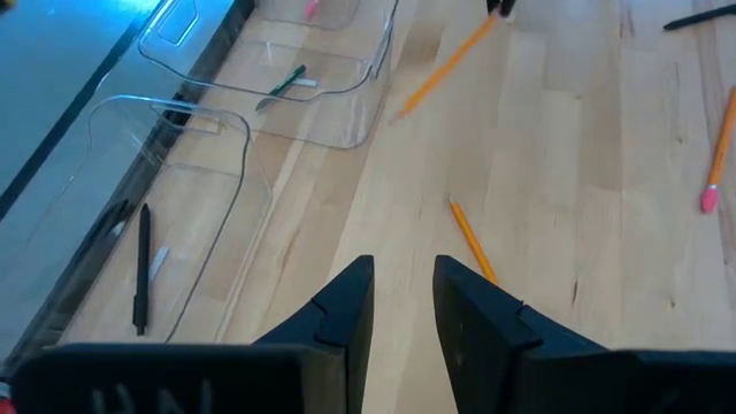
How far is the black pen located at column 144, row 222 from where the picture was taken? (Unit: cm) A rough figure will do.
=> ~41 cm
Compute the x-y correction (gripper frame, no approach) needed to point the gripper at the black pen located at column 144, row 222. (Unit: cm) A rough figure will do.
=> left by 26 cm, down by 10 cm
